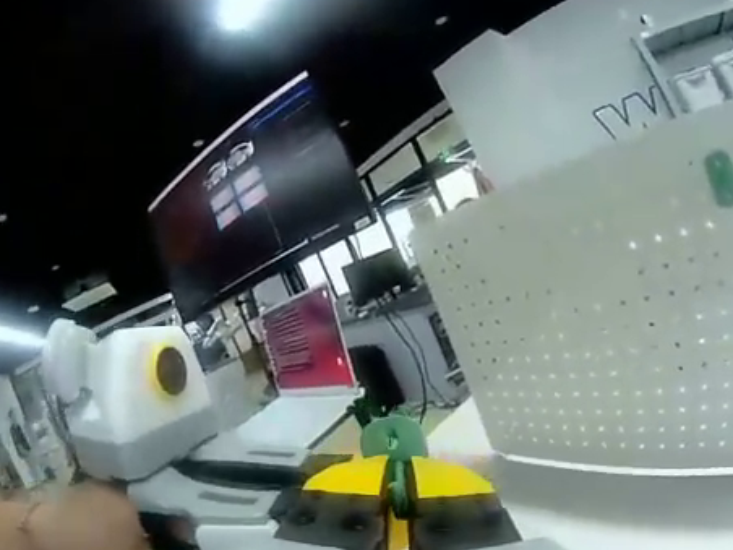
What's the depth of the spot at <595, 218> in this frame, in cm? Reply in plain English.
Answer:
From the viewpoint of this photo, the spot at <595, 218> is 25.5 centimetres away.
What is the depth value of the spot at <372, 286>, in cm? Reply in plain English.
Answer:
The estimated depth of the spot at <372, 286> from the camera is 308.6 centimetres.
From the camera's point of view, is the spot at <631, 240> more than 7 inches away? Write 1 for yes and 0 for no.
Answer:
1
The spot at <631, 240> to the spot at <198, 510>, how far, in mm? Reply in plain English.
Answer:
The Euclidean distance from the spot at <631, 240> to the spot at <198, 510> measures 345 millimetres.
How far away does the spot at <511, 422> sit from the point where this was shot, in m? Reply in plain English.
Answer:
From where the picture was taken, the spot at <511, 422> is about 0.412 metres away.
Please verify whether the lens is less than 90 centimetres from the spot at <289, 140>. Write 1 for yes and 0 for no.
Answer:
1
